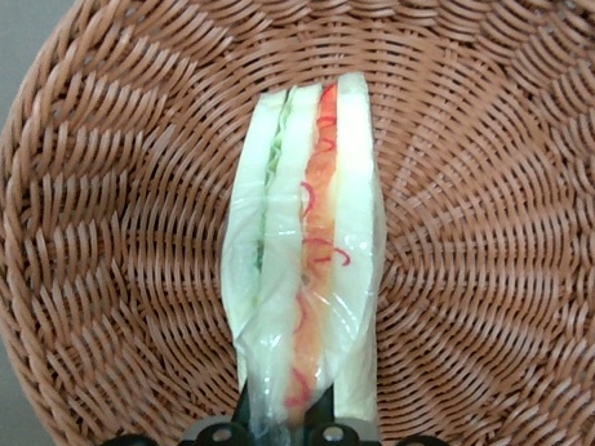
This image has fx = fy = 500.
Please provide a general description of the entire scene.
A sandwich-shaped item with white, green and orange-red layers lies in clear wrapping in a round, brown woven basket. Dark parts of a gripper are visible at the bottom edge of the photo, beside the lower end of the item. A plain grey surface is visible beyond the basket on the left.
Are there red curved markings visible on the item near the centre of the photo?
Yes, there are.
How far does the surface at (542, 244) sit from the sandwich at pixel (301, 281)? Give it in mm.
approximately 140 millimetres
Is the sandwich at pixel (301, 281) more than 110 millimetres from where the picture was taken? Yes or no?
yes
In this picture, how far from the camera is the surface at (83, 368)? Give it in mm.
approximately 229 millimetres
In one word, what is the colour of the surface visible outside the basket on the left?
Grey
